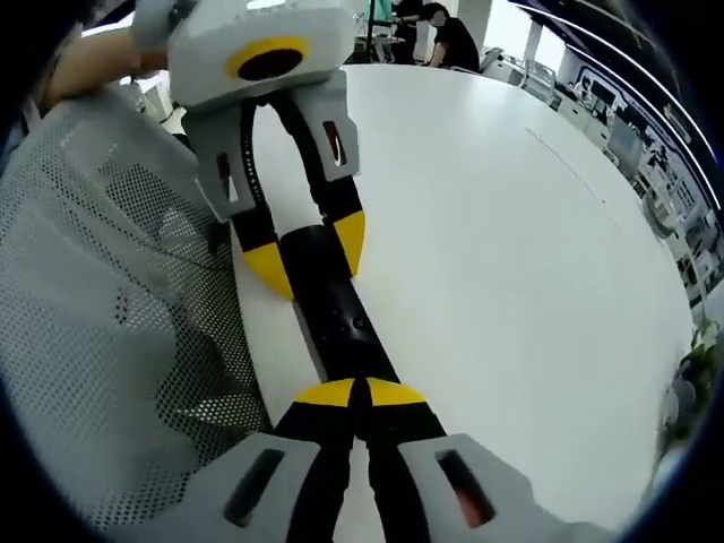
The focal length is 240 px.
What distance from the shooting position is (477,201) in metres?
0.219

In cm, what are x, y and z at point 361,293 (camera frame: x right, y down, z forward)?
(0.1, 1.5, 16.8)

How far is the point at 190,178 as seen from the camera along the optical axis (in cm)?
18.3

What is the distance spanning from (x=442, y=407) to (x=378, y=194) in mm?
187

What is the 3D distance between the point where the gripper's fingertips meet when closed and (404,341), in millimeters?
32

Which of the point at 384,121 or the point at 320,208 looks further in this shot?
the point at 384,121

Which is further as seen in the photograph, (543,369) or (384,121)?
(384,121)

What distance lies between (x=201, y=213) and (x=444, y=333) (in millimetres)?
234

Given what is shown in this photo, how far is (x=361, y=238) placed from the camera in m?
0.152

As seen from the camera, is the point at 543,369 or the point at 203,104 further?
the point at 543,369

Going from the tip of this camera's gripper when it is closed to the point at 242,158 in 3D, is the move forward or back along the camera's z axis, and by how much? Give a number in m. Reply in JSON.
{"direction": "back", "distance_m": 0.024}

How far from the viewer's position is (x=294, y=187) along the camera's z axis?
220mm

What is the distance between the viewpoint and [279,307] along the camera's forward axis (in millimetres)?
160

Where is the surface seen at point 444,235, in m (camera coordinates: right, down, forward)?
(0.072, -0.032, 0.196)

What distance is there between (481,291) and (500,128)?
0.365 meters

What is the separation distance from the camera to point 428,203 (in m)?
0.214

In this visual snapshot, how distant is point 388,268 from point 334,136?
101mm

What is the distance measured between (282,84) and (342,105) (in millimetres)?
37

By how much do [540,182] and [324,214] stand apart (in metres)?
0.314

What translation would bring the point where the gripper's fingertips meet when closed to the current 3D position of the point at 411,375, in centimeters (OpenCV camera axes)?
(2.1, 1.0, 1.4)

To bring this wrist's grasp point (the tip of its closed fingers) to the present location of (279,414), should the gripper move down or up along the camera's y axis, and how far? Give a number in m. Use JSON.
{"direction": "down", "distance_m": 0.033}

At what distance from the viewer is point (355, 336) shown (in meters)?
0.140

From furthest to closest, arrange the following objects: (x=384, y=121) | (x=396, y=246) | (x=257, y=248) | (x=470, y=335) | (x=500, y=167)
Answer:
(x=384, y=121), (x=500, y=167), (x=396, y=246), (x=470, y=335), (x=257, y=248)

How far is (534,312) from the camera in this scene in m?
0.162

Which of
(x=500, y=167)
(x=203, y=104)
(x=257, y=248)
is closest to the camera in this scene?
(x=203, y=104)

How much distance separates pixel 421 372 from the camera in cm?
14.2

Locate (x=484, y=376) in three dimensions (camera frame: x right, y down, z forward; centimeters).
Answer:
(8.7, 7.2, 13.9)
